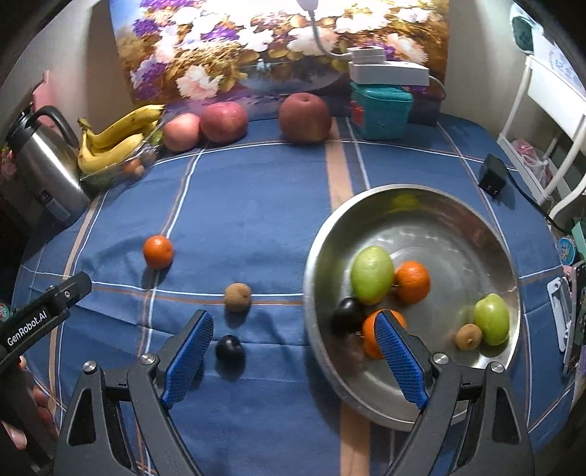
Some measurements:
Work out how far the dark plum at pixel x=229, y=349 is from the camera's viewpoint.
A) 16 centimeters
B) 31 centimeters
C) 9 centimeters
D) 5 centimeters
A
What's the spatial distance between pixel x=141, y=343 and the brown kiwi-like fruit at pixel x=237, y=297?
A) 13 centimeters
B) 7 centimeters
A
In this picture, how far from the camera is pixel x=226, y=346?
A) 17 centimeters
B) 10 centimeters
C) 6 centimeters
A
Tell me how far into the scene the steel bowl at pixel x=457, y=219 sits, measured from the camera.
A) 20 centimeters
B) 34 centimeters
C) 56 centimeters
A
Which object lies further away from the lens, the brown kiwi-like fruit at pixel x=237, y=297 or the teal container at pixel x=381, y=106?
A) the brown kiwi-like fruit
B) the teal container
B
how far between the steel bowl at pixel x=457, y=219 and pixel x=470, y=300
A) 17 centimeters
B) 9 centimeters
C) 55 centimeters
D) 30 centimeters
B
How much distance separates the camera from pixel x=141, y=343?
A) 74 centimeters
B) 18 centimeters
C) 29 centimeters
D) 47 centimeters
B
